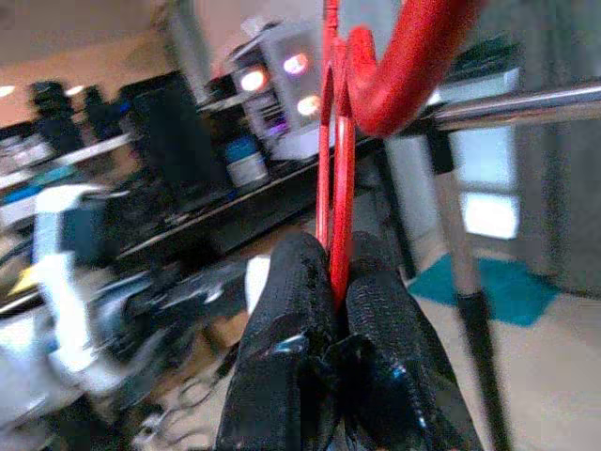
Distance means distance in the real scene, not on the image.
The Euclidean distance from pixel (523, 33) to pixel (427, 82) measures 118.8 cm.
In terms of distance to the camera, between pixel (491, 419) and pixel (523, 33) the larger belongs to pixel (523, 33).
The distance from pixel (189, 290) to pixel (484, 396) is 37.1 cm.
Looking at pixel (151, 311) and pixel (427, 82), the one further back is pixel (151, 311).
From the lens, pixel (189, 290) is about 22.8 cm away.
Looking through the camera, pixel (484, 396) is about 41.8 cm away.
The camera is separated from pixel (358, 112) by 6.3 cm.
